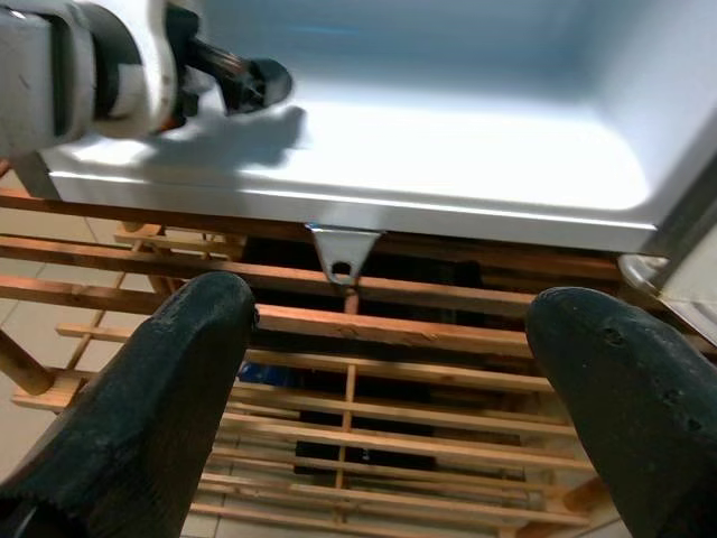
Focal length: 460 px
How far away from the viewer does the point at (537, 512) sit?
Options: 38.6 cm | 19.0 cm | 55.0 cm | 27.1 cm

55.0 cm

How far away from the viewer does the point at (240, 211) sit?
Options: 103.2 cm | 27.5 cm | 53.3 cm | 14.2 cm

27.5 cm

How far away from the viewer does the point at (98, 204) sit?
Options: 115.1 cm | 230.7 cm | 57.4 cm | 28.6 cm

28.6 cm

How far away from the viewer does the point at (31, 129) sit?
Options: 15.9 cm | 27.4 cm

15.9 cm

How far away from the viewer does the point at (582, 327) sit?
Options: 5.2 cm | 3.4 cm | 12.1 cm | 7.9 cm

7.9 cm

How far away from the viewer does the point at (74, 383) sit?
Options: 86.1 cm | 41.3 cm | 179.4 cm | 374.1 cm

41.3 cm

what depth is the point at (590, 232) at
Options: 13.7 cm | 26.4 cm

26.4 cm

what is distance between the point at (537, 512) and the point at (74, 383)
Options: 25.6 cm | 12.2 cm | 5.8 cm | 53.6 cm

53.6 cm

